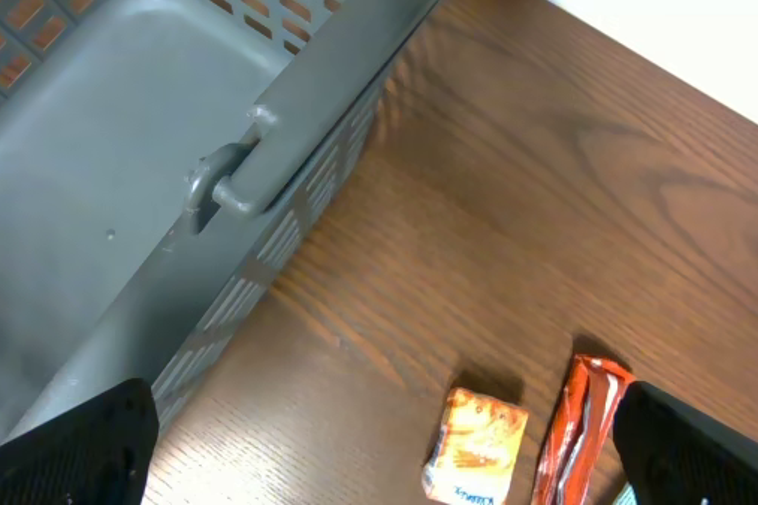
Getting the fingertips onto the grey basket located at (136, 114) requires moving 17.3 centimetres left, 0.0 centimetres up and 27.1 centimetres forward.
In this image, the depth of the orange packet located at (470, 468) is roughly 32.1 centimetres.
In the camera picture, the jaws need to travel toward the orange packet located at (470, 468) by going down.
The horizontal offset in the image from the tool tip to the orange packet located at (470, 468) is 5.9 centimetres right.
